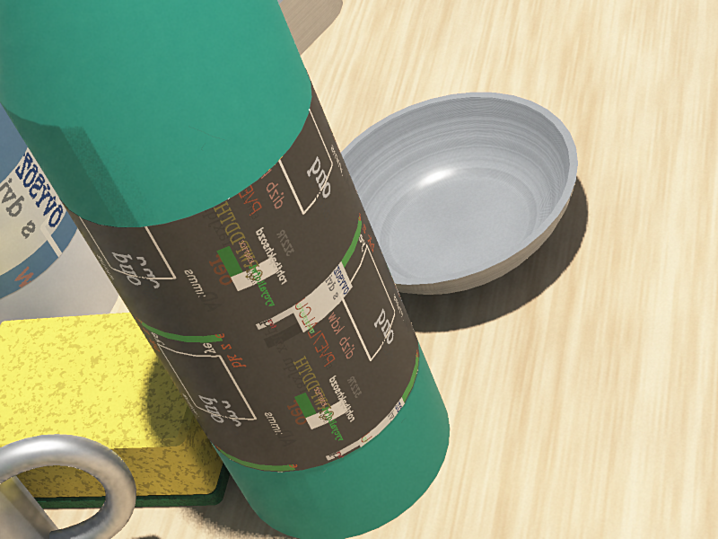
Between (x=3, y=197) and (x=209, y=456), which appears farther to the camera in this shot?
(x=3, y=197)

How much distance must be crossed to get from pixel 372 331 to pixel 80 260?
179 millimetres

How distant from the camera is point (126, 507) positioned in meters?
0.456

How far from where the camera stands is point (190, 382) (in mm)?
415

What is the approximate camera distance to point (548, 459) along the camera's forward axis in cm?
45.9

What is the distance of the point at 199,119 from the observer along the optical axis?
0.342 m

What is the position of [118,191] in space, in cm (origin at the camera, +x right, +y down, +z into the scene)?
(-6.0, -1.9, 35.3)

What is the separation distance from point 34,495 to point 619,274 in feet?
0.735

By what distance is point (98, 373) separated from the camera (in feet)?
1.622

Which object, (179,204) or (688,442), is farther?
(688,442)

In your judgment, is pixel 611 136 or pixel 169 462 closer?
pixel 169 462

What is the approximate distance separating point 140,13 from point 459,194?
24.4 centimetres

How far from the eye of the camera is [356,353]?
414mm

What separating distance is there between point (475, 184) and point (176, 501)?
0.560 feet

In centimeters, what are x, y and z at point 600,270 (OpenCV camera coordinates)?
(8.7, 0.0, 50.9)

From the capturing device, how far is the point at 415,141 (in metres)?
0.561

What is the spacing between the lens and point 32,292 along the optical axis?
1.771 ft
